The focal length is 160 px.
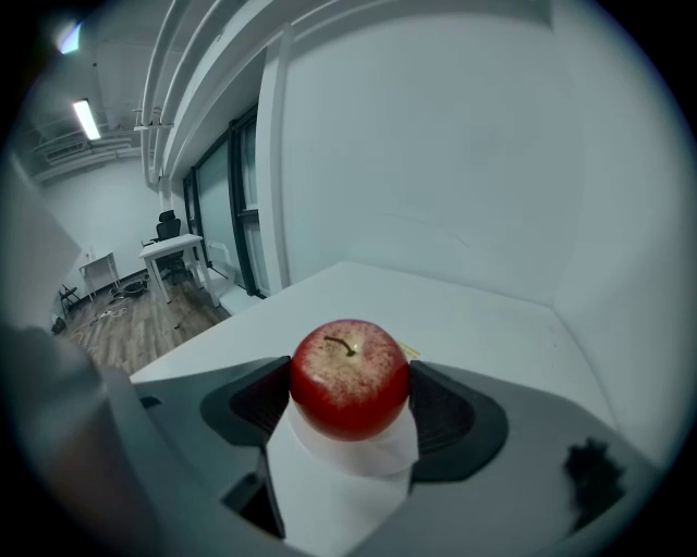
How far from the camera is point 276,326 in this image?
0.237 meters

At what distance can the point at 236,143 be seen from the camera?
1.008 m

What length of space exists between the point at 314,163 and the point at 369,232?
0.305 meters

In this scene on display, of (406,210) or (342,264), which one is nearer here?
(406,210)

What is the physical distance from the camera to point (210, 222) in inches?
71.98

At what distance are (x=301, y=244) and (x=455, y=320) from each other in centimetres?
57.7

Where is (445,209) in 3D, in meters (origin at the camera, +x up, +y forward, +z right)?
(0.165, 0.340, 0.226)

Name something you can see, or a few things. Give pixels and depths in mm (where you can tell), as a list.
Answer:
- white plate [351, 456]
- apple [349, 378]: 71 mm

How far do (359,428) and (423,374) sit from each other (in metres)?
0.042

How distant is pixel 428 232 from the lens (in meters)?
0.381

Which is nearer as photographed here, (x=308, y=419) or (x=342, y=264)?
(x=308, y=419)

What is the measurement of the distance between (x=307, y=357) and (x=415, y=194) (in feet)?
1.380

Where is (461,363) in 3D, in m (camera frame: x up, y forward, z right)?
(-0.107, 0.170, 0.139)

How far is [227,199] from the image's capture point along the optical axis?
138.6 cm

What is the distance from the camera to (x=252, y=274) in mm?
1562

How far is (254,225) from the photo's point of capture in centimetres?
129.2

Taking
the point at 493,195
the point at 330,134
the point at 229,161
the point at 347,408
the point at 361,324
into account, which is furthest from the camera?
the point at 229,161

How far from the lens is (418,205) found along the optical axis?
0.370 meters
